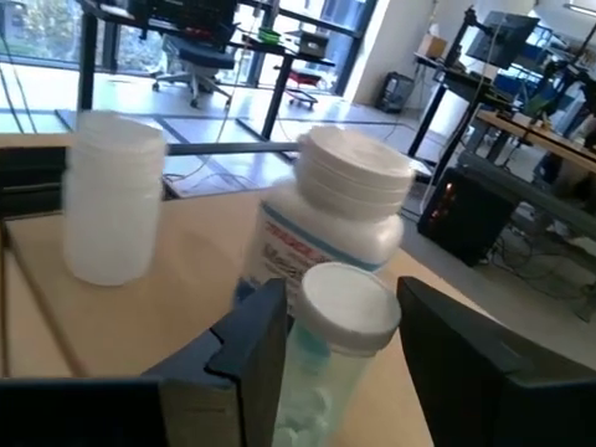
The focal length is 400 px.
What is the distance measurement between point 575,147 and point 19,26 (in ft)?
12.487

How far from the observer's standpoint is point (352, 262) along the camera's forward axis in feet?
0.431

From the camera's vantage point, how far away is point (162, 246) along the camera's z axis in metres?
0.186

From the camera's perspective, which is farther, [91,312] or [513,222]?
[513,222]

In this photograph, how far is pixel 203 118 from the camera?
3.234 meters

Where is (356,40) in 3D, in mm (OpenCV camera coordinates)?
(754, -2337, 5094)

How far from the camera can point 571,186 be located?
2.645 m

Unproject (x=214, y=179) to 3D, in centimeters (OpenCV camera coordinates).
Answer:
(-50.4, -26.6, 244.4)

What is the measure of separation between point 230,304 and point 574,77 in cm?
346.6

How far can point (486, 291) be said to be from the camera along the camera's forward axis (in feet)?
7.657

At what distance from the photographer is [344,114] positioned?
478.5 cm

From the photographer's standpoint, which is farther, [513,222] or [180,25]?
[513,222]

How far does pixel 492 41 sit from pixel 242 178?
2.107m

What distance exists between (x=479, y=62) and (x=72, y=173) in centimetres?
353.2

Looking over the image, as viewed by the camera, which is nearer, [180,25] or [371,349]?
[371,349]

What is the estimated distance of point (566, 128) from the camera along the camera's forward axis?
287.9cm

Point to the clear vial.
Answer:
[320,342]

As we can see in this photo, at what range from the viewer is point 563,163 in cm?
278.3
